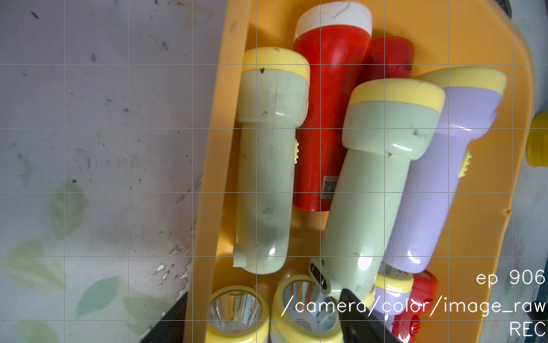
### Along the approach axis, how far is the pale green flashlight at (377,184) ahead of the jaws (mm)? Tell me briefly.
Close to 27 millimeters.

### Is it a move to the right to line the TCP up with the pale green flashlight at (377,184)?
Yes

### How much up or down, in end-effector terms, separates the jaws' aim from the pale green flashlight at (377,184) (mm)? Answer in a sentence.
Nudge it 42 millimeters up.

